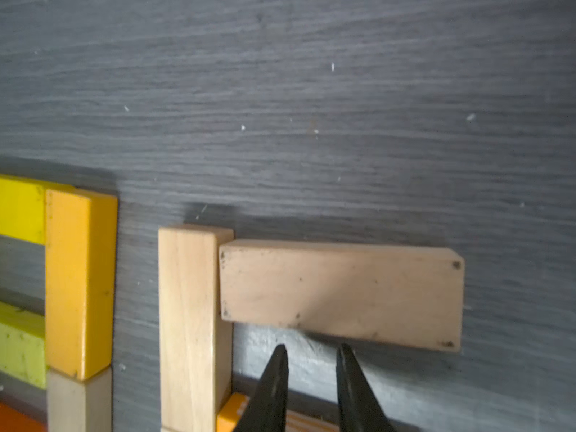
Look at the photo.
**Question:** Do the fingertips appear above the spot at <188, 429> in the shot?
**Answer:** yes

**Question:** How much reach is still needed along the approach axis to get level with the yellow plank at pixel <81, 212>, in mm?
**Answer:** 40

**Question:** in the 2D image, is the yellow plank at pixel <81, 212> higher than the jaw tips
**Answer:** yes

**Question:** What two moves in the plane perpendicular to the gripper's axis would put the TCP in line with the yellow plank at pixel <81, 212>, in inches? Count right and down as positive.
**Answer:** (-4.5, -1.5)

